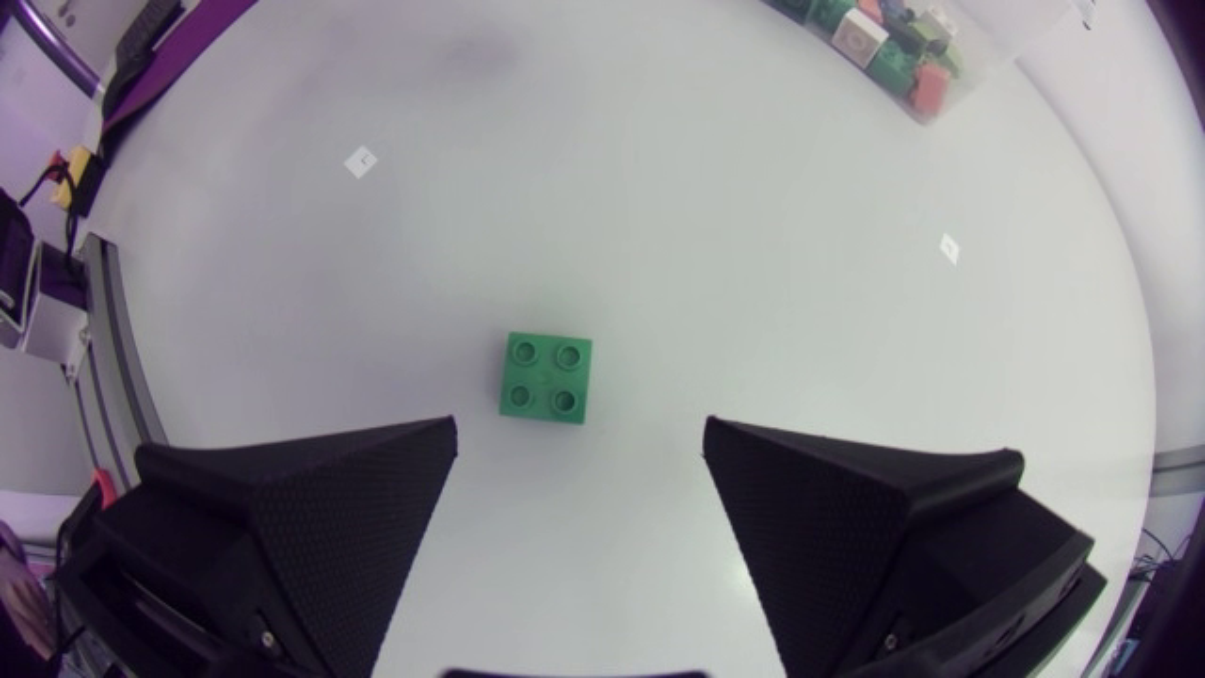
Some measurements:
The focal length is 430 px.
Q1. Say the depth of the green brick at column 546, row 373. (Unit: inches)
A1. 6.1 in

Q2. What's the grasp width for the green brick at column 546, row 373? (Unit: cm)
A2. 3.2 cm

